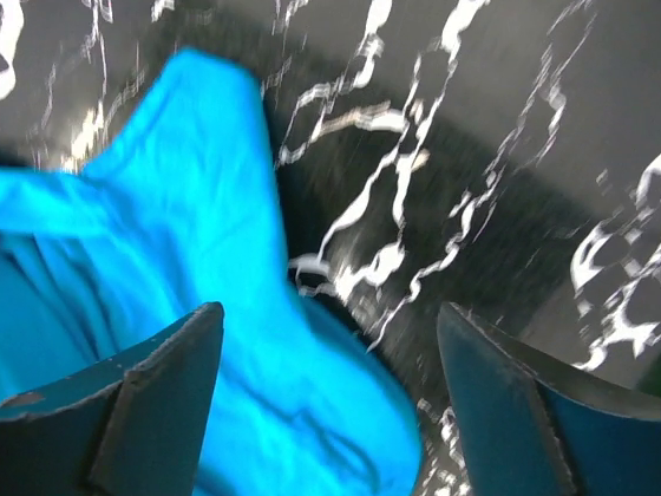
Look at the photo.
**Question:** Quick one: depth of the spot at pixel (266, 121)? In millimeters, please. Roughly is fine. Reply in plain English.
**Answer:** Estimated at 213 mm.

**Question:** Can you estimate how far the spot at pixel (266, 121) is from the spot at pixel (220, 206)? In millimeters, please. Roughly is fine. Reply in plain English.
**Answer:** About 45 mm.

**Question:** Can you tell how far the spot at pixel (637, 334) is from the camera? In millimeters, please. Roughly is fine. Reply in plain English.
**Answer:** Its depth is about 200 mm.

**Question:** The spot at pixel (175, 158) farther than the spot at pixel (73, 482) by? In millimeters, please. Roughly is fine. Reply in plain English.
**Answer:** 144 mm farther.

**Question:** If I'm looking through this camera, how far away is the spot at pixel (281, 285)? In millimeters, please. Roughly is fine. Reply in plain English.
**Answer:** About 201 mm.

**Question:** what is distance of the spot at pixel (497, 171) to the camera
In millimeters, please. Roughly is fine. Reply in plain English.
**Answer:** 201 mm.

